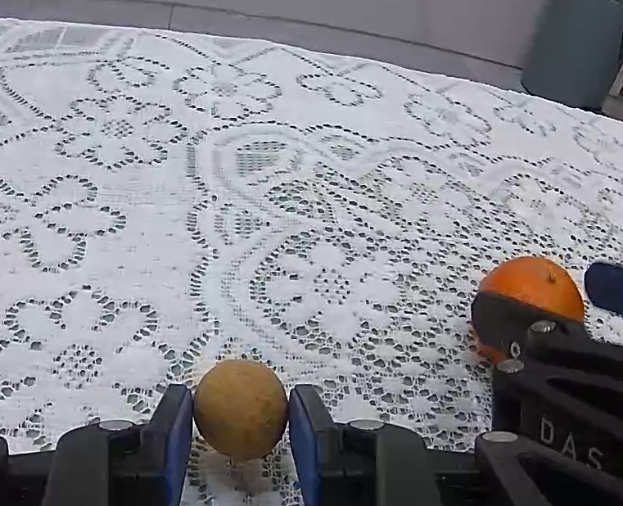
**State how much farther from the camera pixel 454,103 is than pixel 462,476. Answer in centimeters. No need to be exact. Write numbers in words.**
Thirty centimetres.

**So how far is pixel 280,276 from pixel 453,489, in centimeters? No need to be exact. Write numbers in words.**
Fifteen centimetres.

**What distance is there between pixel 277,36 and pixel 454,103, in centimeters? No need to be exact. Write numbers in words.**
One hundred fifteen centimetres.

**Find the depth of pixel 437,174. Answer in centimeters. No need to be exact. Write numbers in words.**
Thirty-two centimetres.

**How far into the scene is pixel 277,36, counting from the camera, in centimeters? No need to be exact. Write numbers in words.**
One hundred forty-four centimetres.

**Is pixel 453,489 farther from the camera than pixel 389,277, or is it the other way around?**
Pixel 389,277.

**depth of pixel 280,276
Answer in centimeters. No need to be exact. Write numbers in words.**
Twenty-four centimetres.

**Give an estimate of the distance between pixel 437,174 and pixel 462,476. Answer in centimeters. No need to be exact. Write numbers in words.**
Twenty-five centimetres.

